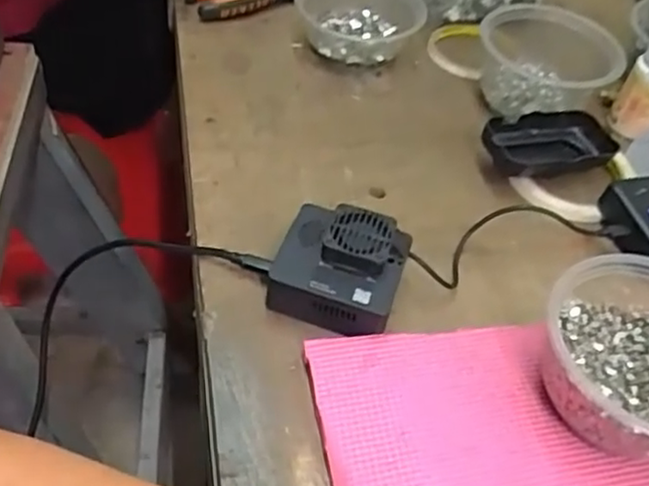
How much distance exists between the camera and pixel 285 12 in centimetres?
64.9

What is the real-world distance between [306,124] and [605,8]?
0.434 metres

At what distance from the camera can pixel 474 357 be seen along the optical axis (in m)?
0.413

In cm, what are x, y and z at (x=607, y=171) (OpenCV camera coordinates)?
(22.1, -5.6, 55.3)

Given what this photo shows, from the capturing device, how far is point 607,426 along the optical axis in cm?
35.6

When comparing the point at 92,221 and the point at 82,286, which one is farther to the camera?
the point at 82,286

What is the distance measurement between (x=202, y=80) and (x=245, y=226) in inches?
6.68

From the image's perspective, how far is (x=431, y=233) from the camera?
1.643 ft

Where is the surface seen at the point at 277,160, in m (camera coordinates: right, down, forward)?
(-0.038, -0.063, 0.523)

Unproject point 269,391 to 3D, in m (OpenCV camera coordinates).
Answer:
(-0.033, 0.087, 0.392)

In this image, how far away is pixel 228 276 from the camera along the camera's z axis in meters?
0.443

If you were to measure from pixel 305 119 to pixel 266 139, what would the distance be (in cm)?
4.2

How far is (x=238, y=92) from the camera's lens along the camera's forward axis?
22.40 inches

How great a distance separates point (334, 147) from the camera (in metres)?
0.532

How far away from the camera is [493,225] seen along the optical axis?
498 millimetres

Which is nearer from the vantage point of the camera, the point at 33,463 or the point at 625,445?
the point at 33,463

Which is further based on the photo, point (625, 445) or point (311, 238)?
point (311, 238)

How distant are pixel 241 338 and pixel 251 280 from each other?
44mm

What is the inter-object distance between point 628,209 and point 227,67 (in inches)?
13.46

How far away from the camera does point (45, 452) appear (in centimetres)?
30.7

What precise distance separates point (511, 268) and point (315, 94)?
22.2 centimetres

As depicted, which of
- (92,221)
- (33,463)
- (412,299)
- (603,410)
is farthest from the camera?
(92,221)

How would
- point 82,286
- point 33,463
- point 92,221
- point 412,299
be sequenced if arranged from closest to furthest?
1. point 33,463
2. point 412,299
3. point 92,221
4. point 82,286
